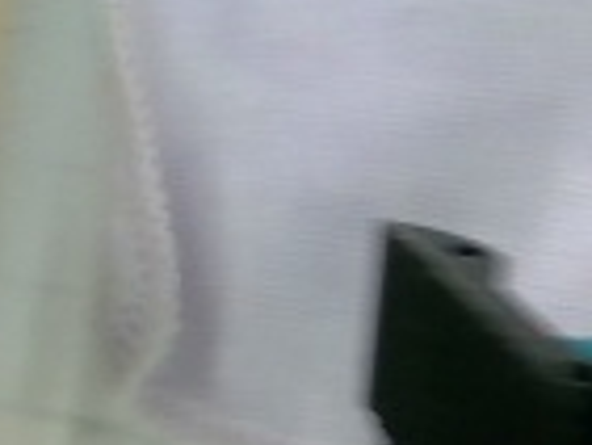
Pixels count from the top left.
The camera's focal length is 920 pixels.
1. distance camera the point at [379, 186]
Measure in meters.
0.139
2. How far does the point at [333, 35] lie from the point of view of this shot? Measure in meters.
0.141
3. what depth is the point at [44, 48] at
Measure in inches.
5.5
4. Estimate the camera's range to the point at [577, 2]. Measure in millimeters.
142
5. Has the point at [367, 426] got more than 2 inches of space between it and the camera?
Yes.
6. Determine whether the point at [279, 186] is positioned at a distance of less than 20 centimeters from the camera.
Yes.
